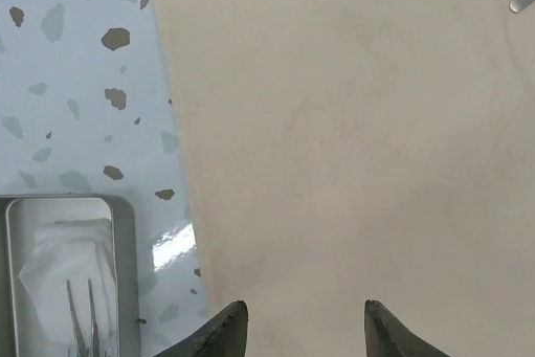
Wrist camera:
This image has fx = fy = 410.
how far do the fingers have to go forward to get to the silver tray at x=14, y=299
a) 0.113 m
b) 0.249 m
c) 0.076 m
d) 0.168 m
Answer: c) 0.076 m
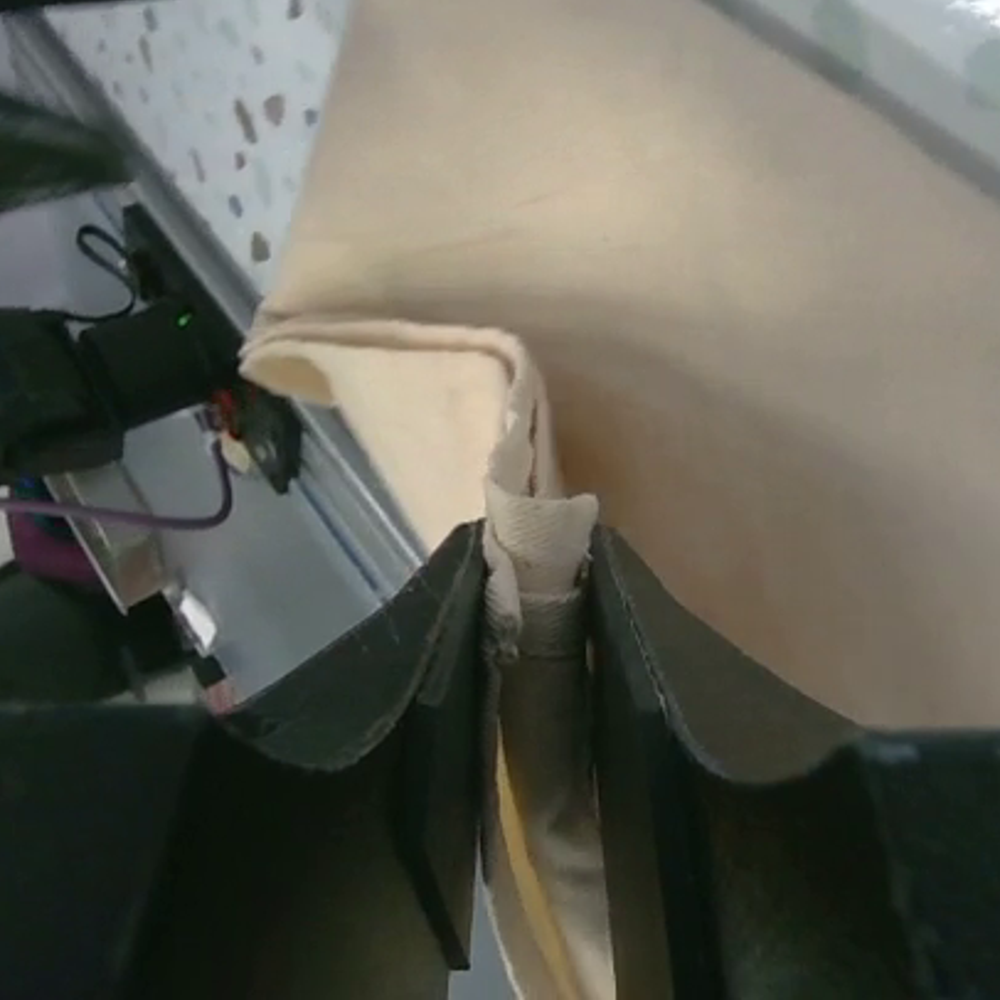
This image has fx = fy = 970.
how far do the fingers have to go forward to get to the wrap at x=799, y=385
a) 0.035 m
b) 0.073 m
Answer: a) 0.035 m
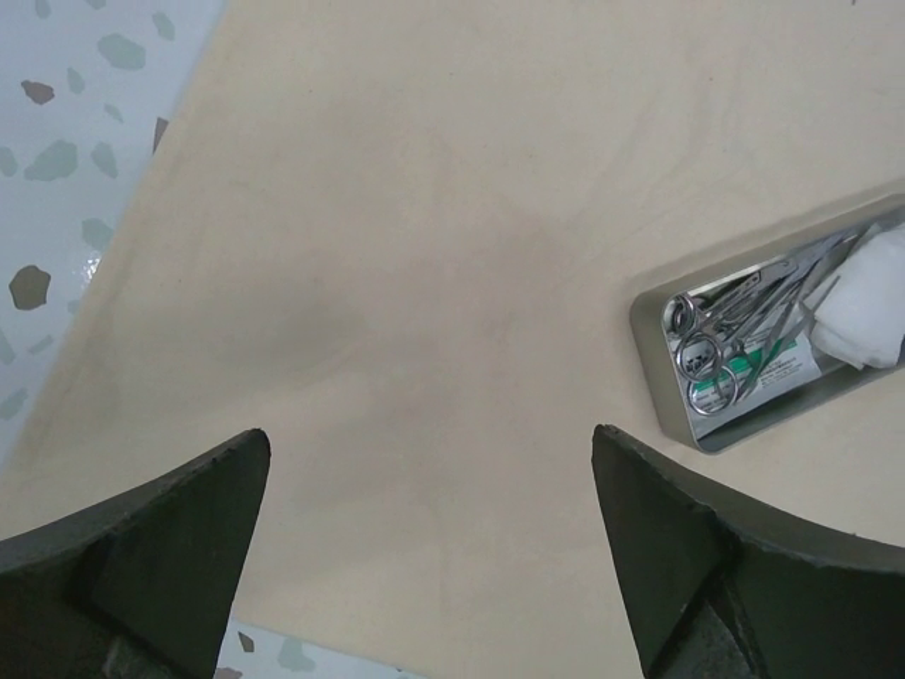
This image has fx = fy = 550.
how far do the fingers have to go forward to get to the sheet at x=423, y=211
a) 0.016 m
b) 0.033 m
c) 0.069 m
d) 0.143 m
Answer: d) 0.143 m
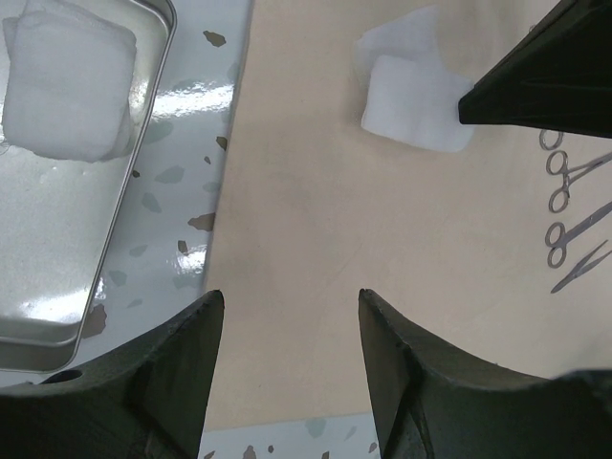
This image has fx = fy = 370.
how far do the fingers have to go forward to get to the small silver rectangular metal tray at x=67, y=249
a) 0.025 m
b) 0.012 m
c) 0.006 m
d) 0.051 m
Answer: d) 0.051 m
